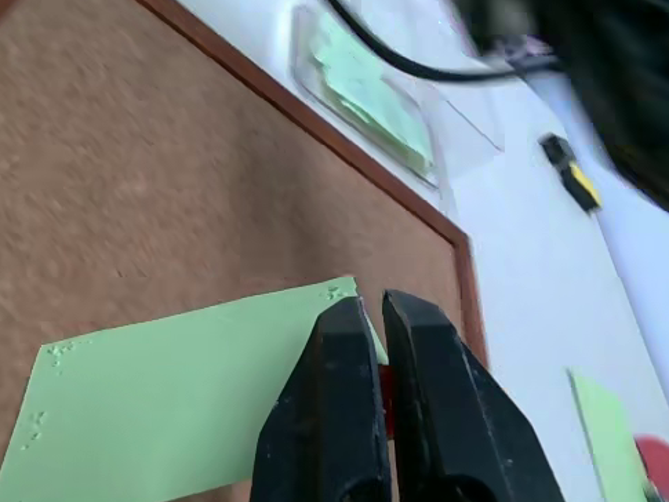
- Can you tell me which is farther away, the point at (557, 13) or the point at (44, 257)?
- the point at (44, 257)
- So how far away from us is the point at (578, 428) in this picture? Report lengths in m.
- 0.39 m
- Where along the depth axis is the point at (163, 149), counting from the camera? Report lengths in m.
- 0.20 m
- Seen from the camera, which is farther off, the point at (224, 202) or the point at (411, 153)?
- the point at (411, 153)
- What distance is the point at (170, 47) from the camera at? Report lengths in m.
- 0.23 m
